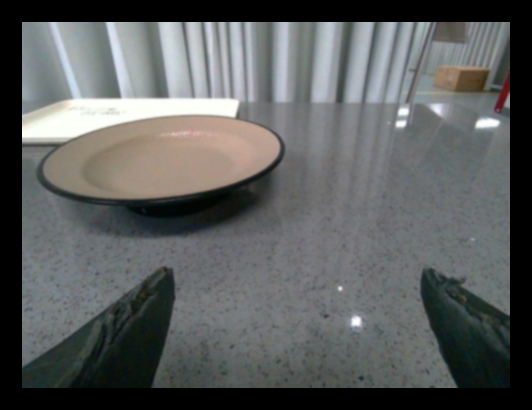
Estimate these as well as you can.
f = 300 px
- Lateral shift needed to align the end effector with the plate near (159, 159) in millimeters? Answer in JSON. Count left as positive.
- {"left_mm": 132}
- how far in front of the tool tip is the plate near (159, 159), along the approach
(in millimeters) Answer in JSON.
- {"result_mm": 254}
